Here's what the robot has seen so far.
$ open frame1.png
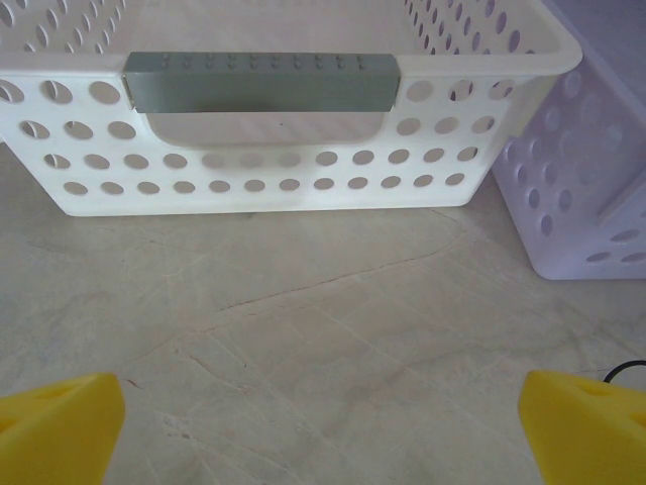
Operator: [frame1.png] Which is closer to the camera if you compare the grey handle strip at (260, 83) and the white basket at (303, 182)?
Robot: In the comparison between the grey handle strip at (260, 83) and the white basket at (303, 182), the closer to the camera is the grey handle strip.
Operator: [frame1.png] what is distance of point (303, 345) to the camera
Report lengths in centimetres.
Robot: The depth at point (303, 345) is 15.1 cm.
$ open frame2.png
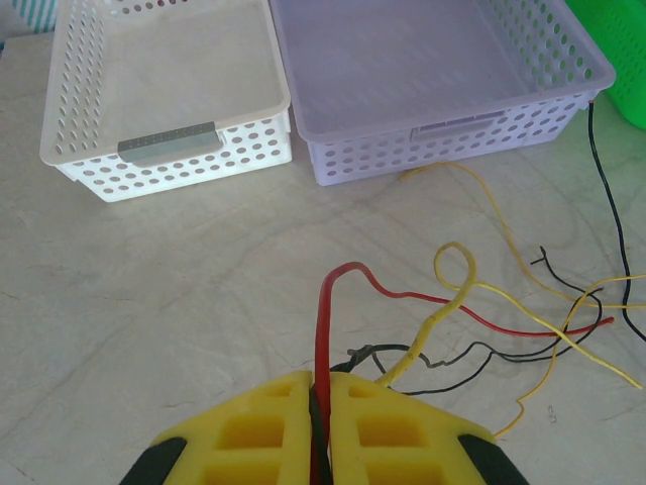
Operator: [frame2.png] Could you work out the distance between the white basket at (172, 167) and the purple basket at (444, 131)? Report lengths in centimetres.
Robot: Going straight from the white basket at (172, 167) to the purple basket at (444, 131) covers 23.9 cm.
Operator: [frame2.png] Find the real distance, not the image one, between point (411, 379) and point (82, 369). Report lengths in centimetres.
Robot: Straight-line distance, point (411, 379) to point (82, 369): 26.5 cm.
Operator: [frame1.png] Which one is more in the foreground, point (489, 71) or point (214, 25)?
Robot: Of the two, point (489, 71) and point (214, 25), the one nearest the camera is point (489, 71).
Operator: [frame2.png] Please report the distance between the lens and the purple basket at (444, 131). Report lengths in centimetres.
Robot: The camera sees the purple basket at (444, 131) at a depth of 32.5 cm.
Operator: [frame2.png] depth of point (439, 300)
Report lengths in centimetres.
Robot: From the lens, point (439, 300) is about 32.4 cm away.
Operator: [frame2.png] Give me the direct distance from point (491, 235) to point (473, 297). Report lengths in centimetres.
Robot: The vector from point (491, 235) to point (473, 297) has a length of 6.0 cm.
